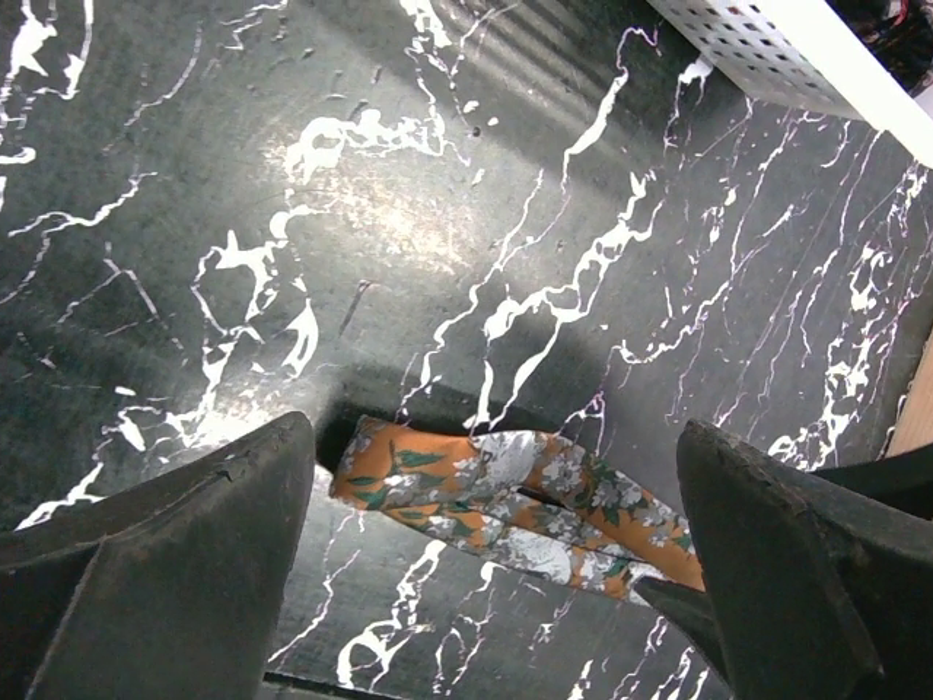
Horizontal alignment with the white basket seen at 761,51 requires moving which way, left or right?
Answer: right
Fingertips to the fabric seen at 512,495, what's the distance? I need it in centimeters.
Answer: 15.8
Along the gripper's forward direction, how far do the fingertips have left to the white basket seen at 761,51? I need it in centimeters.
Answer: 18.4
